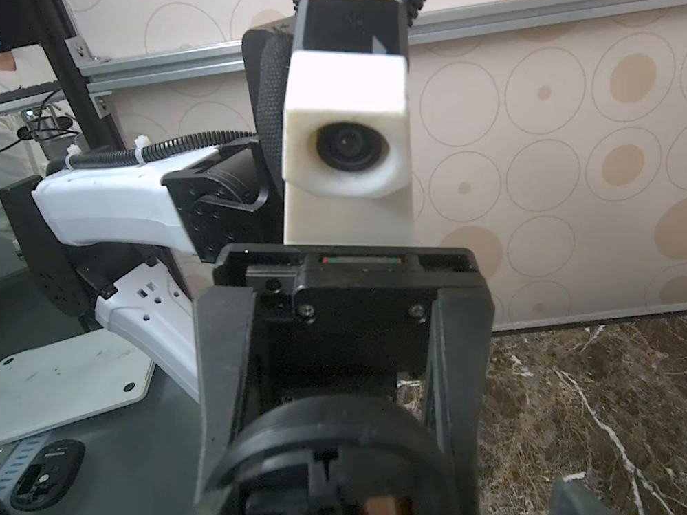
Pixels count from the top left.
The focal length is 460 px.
Judging by depth only, is pixel [119, 96] nearer to the viewer than pixel [241, 491]?
=> No.
Quick one: depth of pixel [342, 339] in cm? Reply in plain English.
=> The camera sees pixel [342, 339] at a depth of 17.4 cm.
From the camera's point of view, which is nearer: pixel [265, 44] or pixel [85, 475]? Reply in plain English.
=> Of pixel [265, 44] and pixel [85, 475], the lower depth value goes to pixel [265, 44].
Quick sanity check: pixel [25, 455] more than 50 cm out from the camera?
=> Yes.
what is distance of pixel [153, 92] to the camera
Give it in cm. Reply in plain English.
=> From the look of it, pixel [153, 92] is 62.6 cm from the camera.
what's the real distance pixel [153, 92] to pixel [342, 339]
Give it in cm. Reply in plain English.
=> Pixel [342, 339] lies at a distance from pixel [153, 92] of about 56.2 cm.
Estimate, in the real 3D scene, the distance from pixel [25, 455] to pixel [265, 44]. Give it in cm. Reply in plain English.
=> distance from pixel [25, 455] to pixel [265, 44] is roughly 71.2 cm
